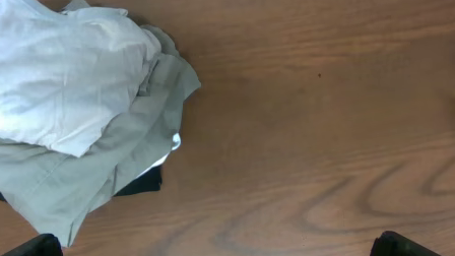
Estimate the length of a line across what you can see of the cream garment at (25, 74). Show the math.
Physical span ~ 15.2 cm
Edge pixels: (10, 139), (42, 6)
Apparent span = sqrt((42 - 10)**2 + (139 - 6)**2) = 137 px
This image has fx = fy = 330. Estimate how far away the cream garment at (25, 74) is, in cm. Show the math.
Depth = focal length * physical span / apparent span = 330 * 15.2 / 137 = 36.6 cm
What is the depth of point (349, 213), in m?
0.46
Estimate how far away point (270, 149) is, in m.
0.49
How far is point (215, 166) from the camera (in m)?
0.48
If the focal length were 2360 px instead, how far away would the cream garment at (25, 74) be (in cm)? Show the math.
Depth = focal length * physical span / apparent span = 2360 * 15.2 / 137 = 261.8 cm
